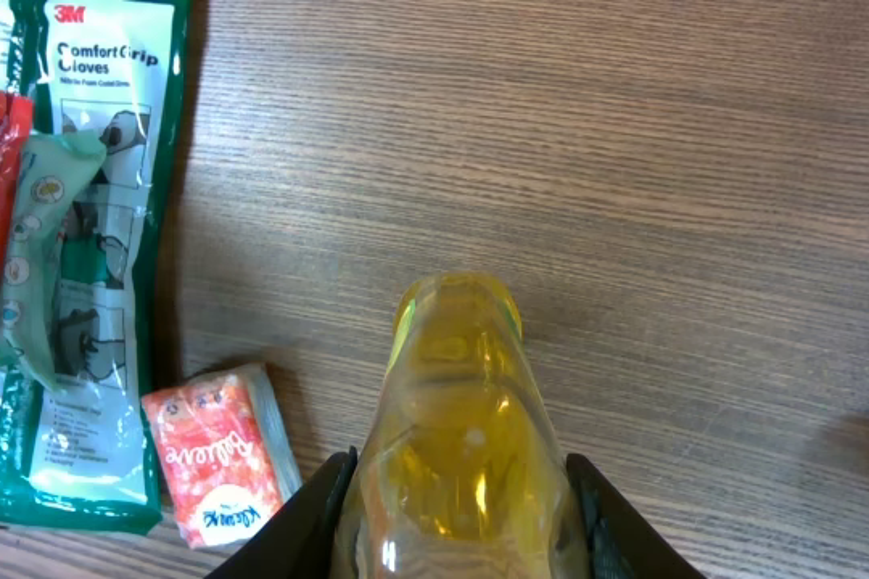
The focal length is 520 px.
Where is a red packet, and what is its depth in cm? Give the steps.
Position in the image: (214, 417)
Opposite edges: (165, 475), (286, 439)
Size in pixels = √((286 − 165)² + (475 − 439)²) = 126 px
True size ≈ 5.5 cm
Depth = focal length × true size ÷ size in pixels = 520 × 5.5 ÷ 126 = 22.7 cm
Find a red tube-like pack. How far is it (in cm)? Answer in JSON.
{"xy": [0, 129], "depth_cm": 20.5}
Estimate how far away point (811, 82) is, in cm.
20.8
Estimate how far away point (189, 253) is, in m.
0.25
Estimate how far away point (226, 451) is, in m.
0.23
